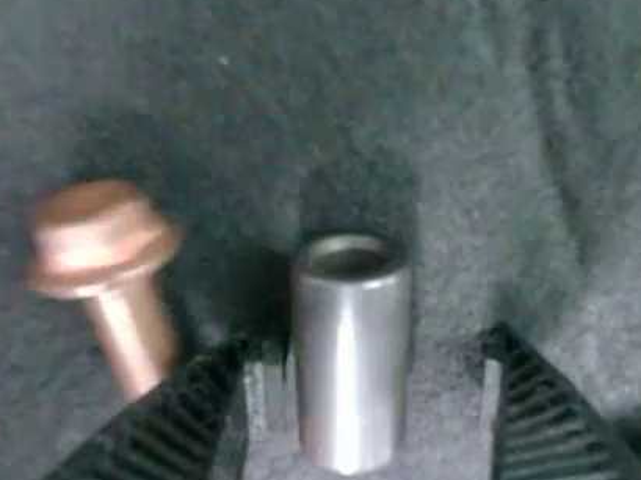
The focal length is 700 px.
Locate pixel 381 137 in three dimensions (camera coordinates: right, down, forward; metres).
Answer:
(0.009, -0.015, 0.100)

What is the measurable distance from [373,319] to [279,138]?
29 mm

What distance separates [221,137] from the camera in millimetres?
101

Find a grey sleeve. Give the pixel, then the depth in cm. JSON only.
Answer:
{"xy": [351, 352], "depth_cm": 10.5}

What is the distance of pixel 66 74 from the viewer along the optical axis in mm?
97

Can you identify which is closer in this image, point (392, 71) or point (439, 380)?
point (392, 71)

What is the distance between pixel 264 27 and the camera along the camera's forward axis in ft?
0.31

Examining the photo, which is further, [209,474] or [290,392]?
[290,392]

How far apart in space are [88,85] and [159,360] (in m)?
0.04

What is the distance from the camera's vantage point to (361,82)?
96mm

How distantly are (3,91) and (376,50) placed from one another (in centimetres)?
5.1

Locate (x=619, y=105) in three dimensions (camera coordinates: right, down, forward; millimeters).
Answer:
(41, -18, 96)

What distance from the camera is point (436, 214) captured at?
0.10 meters

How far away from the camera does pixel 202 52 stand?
0.10m

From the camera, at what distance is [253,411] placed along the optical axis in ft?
0.39

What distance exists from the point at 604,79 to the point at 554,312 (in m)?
0.04

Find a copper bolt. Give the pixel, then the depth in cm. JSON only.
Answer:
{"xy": [110, 258], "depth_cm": 10.5}

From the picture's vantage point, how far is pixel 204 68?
9.6 cm
